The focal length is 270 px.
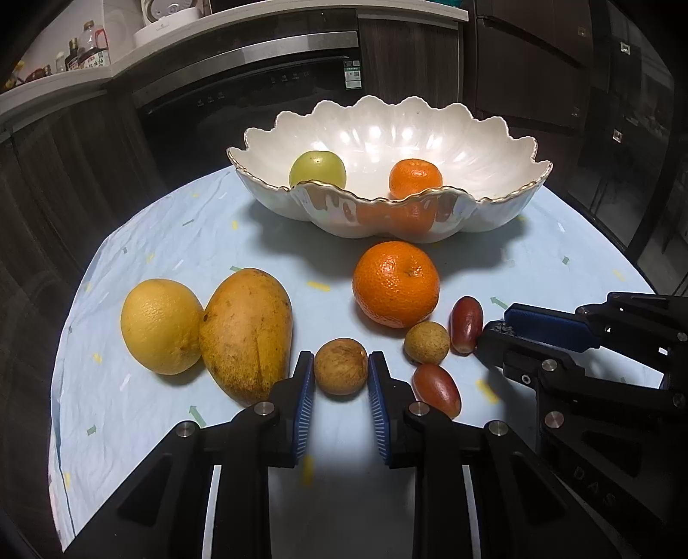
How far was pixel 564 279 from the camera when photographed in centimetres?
14.7

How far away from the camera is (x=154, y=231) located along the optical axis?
0.243 m

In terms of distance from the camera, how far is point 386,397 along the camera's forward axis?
8.6 cm

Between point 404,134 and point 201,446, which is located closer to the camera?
point 201,446

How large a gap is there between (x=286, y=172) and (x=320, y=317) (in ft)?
0.554

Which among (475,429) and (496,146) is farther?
(496,146)

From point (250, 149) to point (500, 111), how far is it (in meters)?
0.795

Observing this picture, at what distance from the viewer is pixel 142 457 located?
96 millimetres

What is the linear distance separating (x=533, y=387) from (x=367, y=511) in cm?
8.7

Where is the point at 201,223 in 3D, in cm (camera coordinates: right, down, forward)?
(-14.2, -7.0, 23.8)

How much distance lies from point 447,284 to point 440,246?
0.036m

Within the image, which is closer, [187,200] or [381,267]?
[381,267]

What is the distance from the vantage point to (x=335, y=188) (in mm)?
117

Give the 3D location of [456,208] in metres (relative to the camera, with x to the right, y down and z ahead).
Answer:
(0.058, -0.041, 0.118)

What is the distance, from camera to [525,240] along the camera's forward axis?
17.8 cm

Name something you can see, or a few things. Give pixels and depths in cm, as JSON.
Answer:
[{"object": "small round tan-brown rough-skinned fruit", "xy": [341, 366], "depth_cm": 10.8}, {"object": "yellow citrus", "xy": [160, 324], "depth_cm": 10.6}, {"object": "yellow-brown mango", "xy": [247, 330], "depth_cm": 11.6}]

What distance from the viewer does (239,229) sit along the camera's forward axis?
0.728 ft

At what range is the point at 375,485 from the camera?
0.303 ft
